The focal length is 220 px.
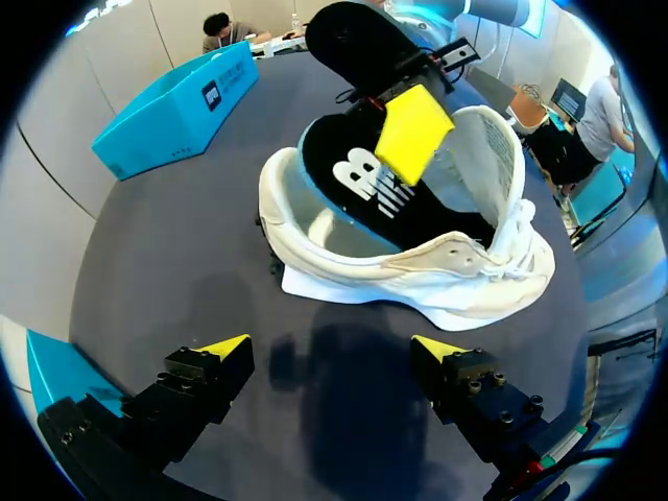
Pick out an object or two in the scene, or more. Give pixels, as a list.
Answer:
- insole (365, 183)

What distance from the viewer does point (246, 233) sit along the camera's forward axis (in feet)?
0.775

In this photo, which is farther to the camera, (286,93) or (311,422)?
(286,93)

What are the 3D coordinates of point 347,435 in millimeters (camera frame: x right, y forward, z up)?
(13, 147, -159)

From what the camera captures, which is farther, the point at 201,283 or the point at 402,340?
the point at 201,283

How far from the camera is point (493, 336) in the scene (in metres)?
0.172

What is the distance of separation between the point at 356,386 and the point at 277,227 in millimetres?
147

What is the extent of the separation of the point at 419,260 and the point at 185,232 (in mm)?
277

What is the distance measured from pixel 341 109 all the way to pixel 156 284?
406 millimetres

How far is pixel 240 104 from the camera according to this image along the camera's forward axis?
1.258ft

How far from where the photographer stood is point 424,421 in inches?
5.77

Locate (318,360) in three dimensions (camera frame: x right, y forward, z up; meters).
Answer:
(-0.012, 0.179, -0.092)

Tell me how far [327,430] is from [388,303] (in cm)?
13.3

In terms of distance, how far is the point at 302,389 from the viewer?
0.551 feet

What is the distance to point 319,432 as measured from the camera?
0.150 meters

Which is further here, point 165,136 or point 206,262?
point 165,136

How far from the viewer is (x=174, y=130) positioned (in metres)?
0.254

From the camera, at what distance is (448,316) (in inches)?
6.46
